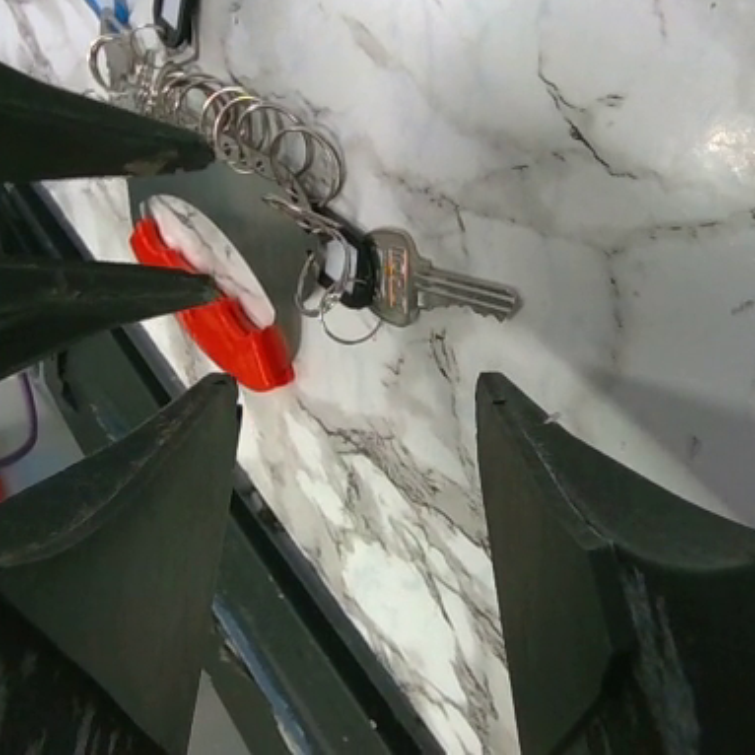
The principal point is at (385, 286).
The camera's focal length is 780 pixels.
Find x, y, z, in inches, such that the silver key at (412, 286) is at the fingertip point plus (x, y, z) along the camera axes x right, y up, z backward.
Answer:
(0.5, 0.8, -1.7)
